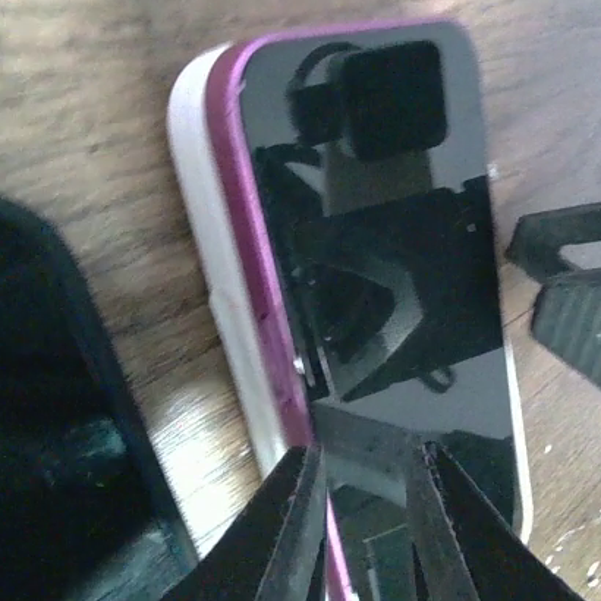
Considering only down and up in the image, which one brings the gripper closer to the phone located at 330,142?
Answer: Up
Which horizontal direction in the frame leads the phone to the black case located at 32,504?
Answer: Left
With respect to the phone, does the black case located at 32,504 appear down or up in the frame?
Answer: Down
